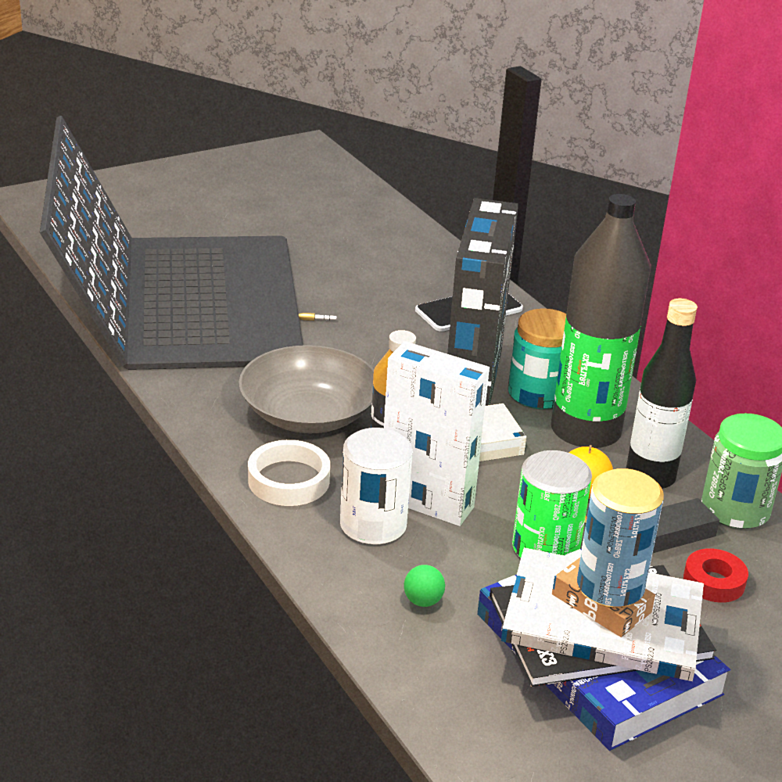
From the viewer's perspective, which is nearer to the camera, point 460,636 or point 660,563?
point 460,636

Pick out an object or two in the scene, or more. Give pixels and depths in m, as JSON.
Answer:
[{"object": "plug", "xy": [313, 317], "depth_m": 1.945}, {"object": "can", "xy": [619, 537], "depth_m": 1.316}]

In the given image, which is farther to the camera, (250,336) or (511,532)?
(250,336)

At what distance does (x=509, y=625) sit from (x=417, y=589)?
4.82 inches

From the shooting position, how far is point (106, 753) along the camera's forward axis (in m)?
2.35

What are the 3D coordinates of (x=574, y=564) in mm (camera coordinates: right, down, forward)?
(182, 171, 1418)

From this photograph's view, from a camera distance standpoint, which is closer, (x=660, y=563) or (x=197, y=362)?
(x=660, y=563)

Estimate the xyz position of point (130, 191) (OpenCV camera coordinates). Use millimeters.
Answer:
(-408, -312, 2249)

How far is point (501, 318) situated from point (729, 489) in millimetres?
364

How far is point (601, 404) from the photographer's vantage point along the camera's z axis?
170.2cm

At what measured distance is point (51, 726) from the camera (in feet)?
7.87

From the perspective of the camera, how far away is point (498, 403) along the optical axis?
180.8 cm

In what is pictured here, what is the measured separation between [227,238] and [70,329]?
1.44 metres

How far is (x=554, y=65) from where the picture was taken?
422.8 centimetres

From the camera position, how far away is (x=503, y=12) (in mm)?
4224

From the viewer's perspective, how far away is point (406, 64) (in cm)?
445.7

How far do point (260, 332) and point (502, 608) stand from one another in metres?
0.63

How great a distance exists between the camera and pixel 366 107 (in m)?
4.60
